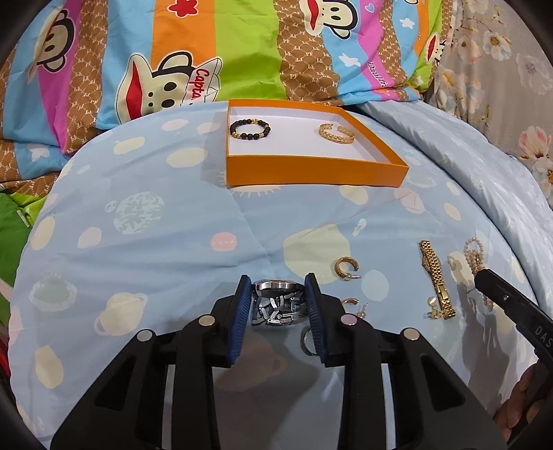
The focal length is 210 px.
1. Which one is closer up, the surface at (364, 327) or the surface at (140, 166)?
surface at (364, 327)
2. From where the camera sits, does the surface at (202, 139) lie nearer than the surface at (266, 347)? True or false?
False
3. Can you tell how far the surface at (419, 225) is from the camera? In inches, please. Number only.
7
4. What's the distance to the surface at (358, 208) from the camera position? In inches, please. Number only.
8
